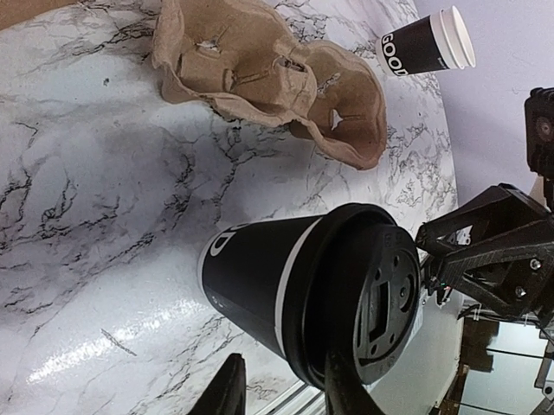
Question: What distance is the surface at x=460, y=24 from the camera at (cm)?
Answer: 27.2 centimetres.

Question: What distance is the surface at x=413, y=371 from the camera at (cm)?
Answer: 45.7 centimetres.

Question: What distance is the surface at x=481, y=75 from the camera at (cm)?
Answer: 52.3 centimetres.

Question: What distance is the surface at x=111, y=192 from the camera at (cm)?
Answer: 14.9 centimetres.

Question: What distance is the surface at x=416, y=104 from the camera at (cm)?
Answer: 44.4 centimetres.

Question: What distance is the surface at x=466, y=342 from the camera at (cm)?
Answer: 233.0 centimetres.

